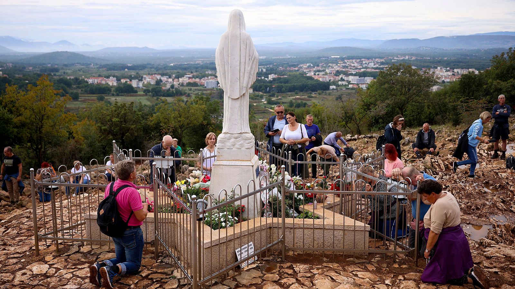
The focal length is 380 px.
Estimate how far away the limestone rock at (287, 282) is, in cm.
453.9
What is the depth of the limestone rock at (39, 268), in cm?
521.9
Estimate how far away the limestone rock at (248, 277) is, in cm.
471.9
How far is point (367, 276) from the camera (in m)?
4.664
